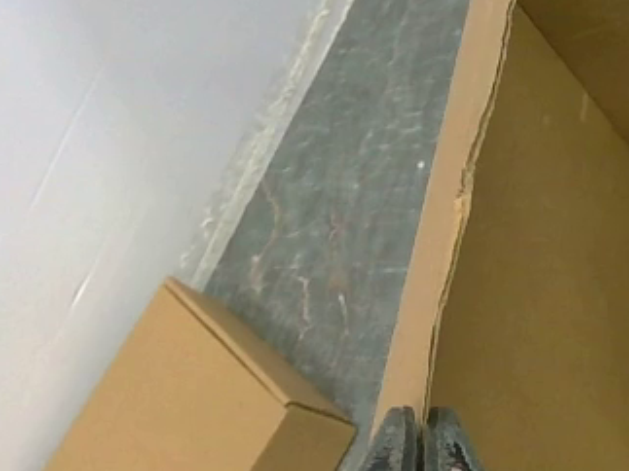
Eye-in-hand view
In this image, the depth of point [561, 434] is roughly twenty-four centimetres.
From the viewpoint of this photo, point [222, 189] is sixty-five centimetres away.
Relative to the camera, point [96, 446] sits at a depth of fifty-six centimetres.
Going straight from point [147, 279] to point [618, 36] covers forty-six centimetres.
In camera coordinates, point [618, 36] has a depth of twenty-four centimetres.
